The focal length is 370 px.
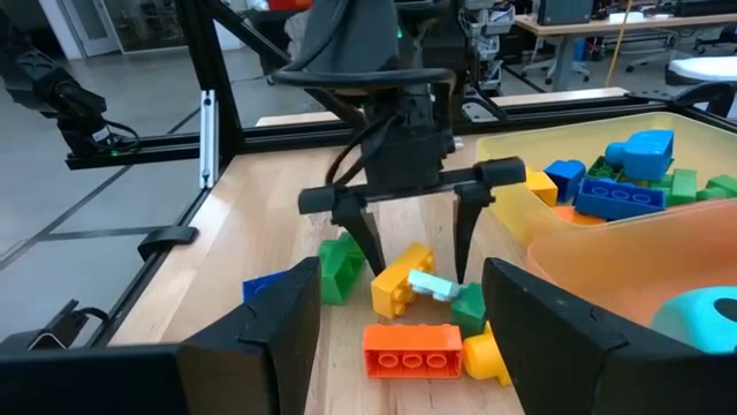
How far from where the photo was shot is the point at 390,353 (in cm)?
24.1

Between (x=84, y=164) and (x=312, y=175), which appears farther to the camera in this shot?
(x=84, y=164)

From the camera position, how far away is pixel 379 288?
290 mm

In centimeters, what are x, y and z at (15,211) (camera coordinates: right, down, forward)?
(-221.6, 1.6, 230.4)

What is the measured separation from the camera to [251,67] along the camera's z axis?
170.56 inches

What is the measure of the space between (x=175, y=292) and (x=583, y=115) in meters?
0.627

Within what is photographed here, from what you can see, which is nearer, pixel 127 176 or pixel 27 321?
pixel 27 321

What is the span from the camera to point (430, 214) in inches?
16.52

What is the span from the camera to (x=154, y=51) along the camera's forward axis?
5287 mm

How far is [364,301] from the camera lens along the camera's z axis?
0.317 m

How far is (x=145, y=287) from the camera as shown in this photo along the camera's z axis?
0.353 metres

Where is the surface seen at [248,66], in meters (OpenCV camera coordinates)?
(-1.433, -1.666, 4.336)

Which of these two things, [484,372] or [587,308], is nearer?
[587,308]

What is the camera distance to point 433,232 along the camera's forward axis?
392 mm

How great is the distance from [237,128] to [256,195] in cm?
16.6

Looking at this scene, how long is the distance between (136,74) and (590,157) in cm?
541.6

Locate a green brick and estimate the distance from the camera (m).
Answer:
[340,271], 0.313 m

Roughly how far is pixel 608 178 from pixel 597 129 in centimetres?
7.6
